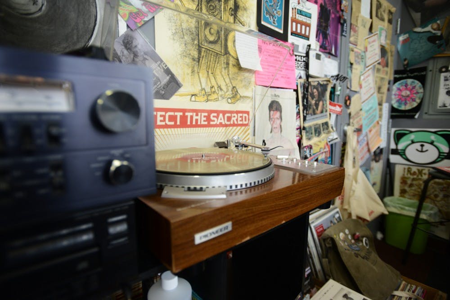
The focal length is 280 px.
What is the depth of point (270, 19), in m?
1.173
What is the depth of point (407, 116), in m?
2.337
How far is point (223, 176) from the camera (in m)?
0.625
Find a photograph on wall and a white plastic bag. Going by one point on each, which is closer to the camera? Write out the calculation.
Photograph on wall: pixel (276, 120), depth ≈ 125.4 cm
White plastic bag: pixel (358, 187), depth ≈ 169.2 cm
Depths: 125.4 < 169.2
Answer: photograph on wall
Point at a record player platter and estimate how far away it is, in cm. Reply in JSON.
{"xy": [211, 168], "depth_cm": 66.0}
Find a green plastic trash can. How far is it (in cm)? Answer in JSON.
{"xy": [405, 223], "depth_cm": 203.0}
